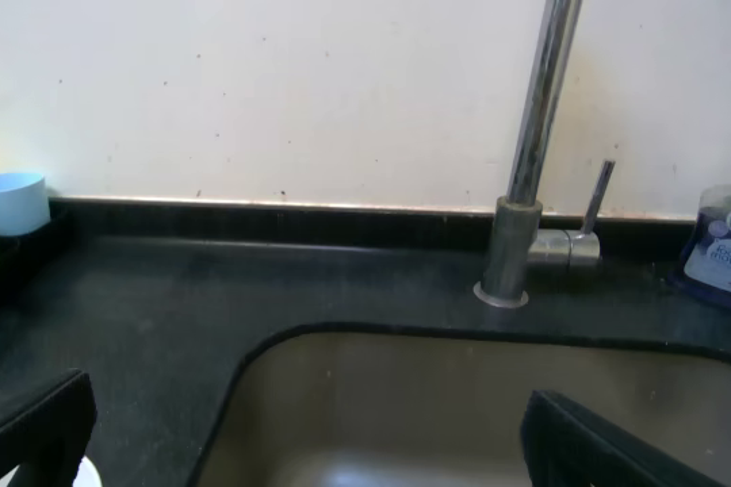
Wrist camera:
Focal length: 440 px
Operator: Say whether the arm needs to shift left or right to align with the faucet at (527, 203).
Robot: Right.
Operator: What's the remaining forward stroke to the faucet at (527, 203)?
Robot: 10.7in along the approach axis.
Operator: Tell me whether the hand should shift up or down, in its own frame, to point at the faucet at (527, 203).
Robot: Move down.
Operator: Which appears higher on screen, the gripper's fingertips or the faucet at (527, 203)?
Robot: In the picture, the faucet at (527, 203) appears higher than the gripper's fingertips.
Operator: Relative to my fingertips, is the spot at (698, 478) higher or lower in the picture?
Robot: In the picture, the spot at (698, 478) appears lower than the fingertips.
